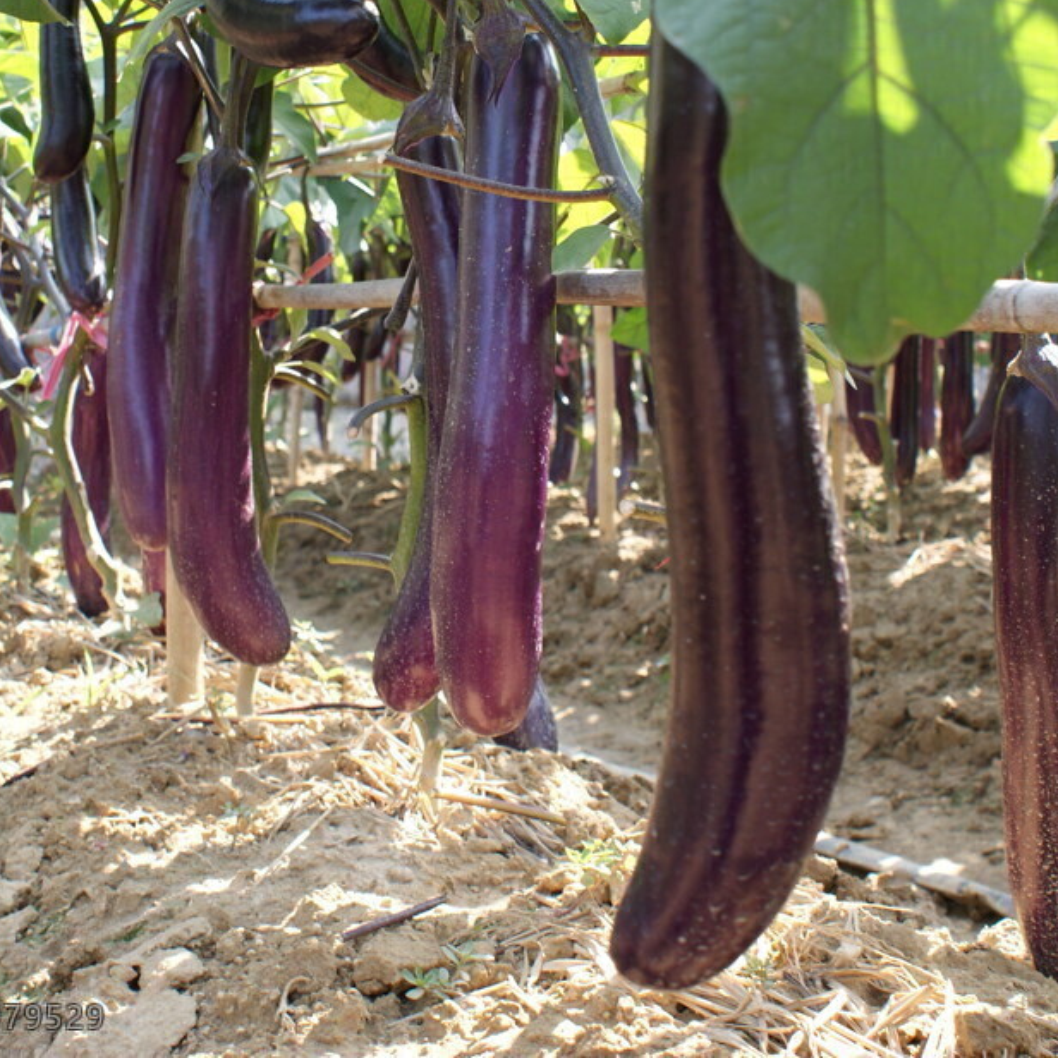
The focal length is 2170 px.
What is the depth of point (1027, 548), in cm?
93.9
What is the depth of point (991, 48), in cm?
55.3
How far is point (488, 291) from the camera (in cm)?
89.1
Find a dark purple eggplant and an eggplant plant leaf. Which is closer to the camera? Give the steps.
Dark purple eggplant: pixel (734, 572), depth ≈ 64.5 cm
Eggplant plant leaf: pixel (878, 23), depth ≈ 55.1 cm
Comparison: 55.1 < 64.5
Closer to the camera: eggplant plant leaf
